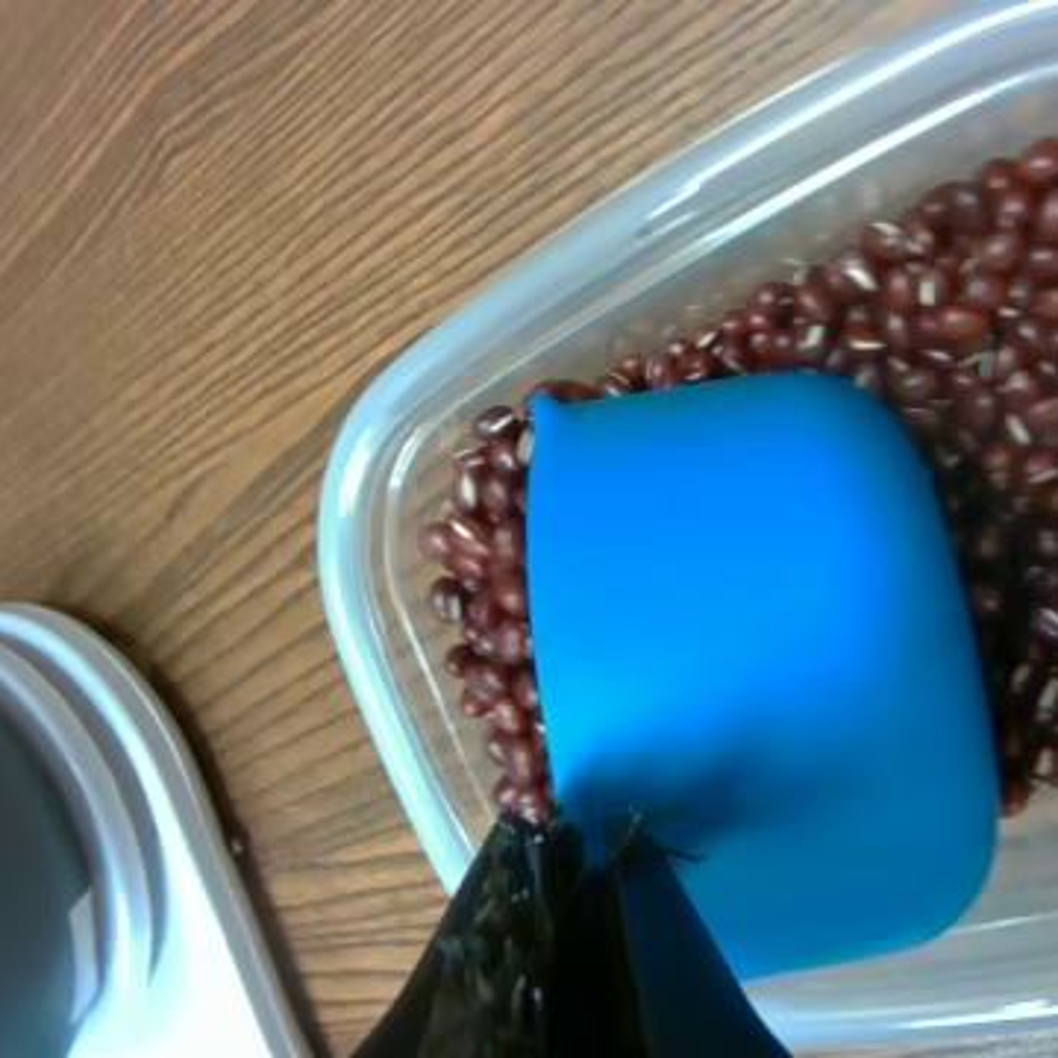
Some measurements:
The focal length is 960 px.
What's the z-distance of the small blue scoop from the camera?
Options: 10 cm | 4 cm | 6 cm
10 cm

With the gripper opened to 3 cm, will the small blue scoop fit between the fingers?
Options: No | Yes
No

How long is the small blue scoop?
Options: 7 cm | 15 cm
7 cm

